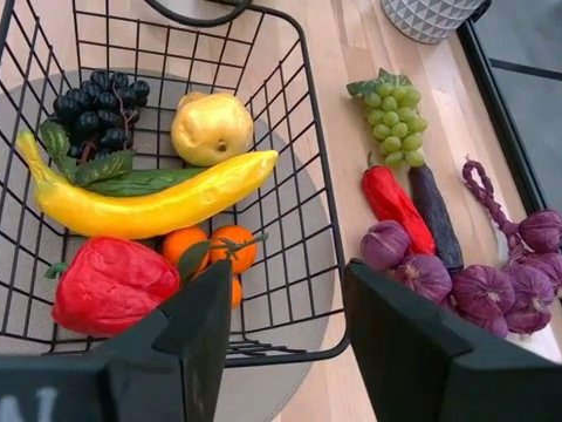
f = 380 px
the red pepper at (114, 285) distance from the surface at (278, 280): 165 millimetres
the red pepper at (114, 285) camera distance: 244 millimetres
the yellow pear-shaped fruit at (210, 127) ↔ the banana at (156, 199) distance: 92 millimetres
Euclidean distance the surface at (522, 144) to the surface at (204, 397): 634 millimetres
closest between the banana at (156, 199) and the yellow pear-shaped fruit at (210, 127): the banana
